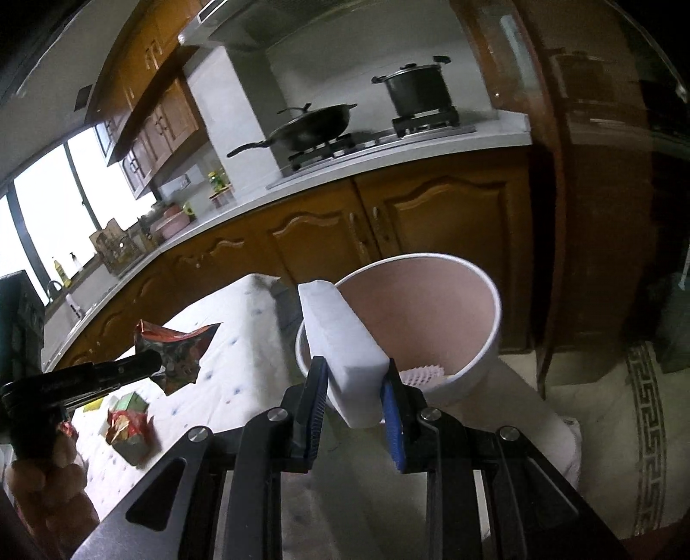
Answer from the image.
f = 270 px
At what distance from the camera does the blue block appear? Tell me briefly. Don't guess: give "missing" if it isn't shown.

missing

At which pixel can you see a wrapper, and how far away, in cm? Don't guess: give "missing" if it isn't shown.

(177, 351), 16.9 cm

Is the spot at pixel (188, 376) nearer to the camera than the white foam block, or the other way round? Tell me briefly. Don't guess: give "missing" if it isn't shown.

I'd say the white foam block.

